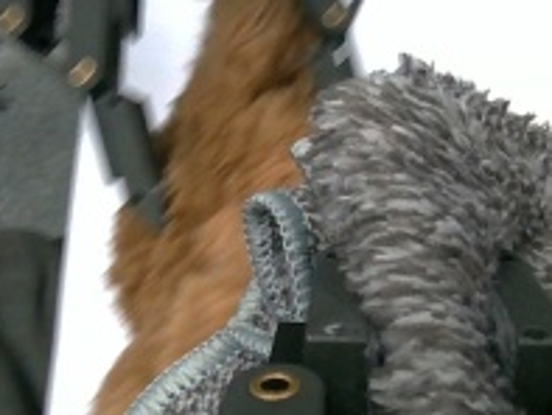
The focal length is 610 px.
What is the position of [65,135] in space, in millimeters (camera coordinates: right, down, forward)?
(-422, -143, 1313)

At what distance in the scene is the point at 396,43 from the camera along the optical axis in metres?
0.374

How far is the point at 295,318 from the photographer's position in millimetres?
98

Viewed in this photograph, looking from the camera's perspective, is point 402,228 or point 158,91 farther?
point 158,91

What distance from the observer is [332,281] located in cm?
8.8

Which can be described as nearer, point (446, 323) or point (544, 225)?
point (446, 323)

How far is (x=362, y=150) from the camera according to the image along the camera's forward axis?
0.324ft

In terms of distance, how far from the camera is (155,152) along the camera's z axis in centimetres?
17.9

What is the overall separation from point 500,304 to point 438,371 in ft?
0.051

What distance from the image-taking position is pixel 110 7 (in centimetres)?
17.4

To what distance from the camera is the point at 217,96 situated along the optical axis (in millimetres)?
184

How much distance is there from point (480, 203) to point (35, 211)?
119.5 centimetres

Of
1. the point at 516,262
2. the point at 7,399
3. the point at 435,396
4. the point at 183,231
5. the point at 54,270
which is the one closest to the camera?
the point at 435,396

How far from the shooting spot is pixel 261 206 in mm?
117

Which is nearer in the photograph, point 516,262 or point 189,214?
point 516,262

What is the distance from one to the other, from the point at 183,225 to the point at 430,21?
27.8 centimetres

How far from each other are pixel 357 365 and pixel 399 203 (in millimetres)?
27

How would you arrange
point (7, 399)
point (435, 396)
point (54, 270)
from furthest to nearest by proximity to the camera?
point (54, 270), point (7, 399), point (435, 396)

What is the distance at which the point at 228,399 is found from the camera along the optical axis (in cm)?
6.8

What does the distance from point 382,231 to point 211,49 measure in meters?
0.119

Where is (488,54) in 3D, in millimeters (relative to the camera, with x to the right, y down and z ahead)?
(130, -93, 364)

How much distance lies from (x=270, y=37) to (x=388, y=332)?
0.396ft

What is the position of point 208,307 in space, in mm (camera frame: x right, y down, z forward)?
(-16, 24, 151)
